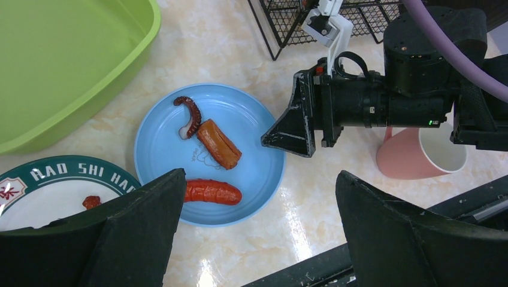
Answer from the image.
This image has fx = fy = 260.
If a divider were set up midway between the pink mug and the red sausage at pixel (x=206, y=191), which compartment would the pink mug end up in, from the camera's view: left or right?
right

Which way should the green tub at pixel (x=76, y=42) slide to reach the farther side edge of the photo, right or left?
right

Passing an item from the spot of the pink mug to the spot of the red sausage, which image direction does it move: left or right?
left

